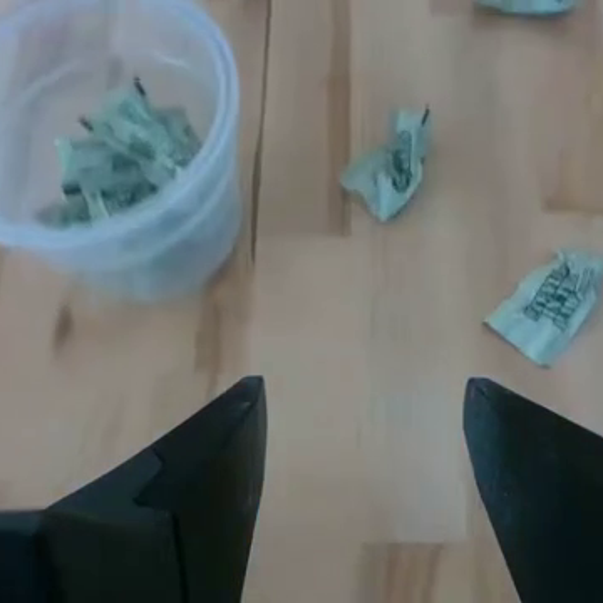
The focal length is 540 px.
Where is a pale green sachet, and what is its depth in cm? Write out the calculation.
Position in the image: (538, 319)
Edge pixels: (528, 275), (580, 325)
Apparent span = √((580 − 528)² + (325 − 275)²) = 72 px
Actual span ≈ 2.9 cm
Depth = focal length × actual span ÷ apparent span = 540 × 2.9 ÷ 72 = 21.8 cm
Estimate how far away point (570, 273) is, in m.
0.229
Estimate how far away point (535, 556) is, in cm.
7.8
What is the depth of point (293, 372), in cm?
22.6
